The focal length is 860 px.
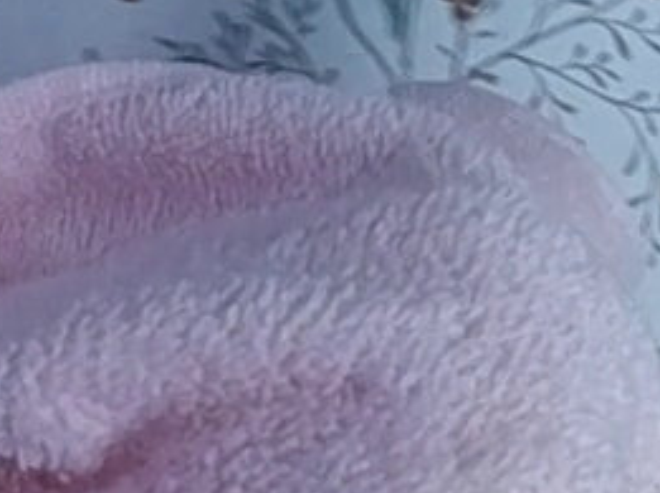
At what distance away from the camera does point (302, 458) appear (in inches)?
3.04

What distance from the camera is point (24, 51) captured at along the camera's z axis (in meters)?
0.211

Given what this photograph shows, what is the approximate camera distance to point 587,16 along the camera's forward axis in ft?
0.835

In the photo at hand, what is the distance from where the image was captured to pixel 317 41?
231mm

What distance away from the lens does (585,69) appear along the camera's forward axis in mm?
252

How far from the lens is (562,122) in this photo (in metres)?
0.246

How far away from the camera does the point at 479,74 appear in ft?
0.794
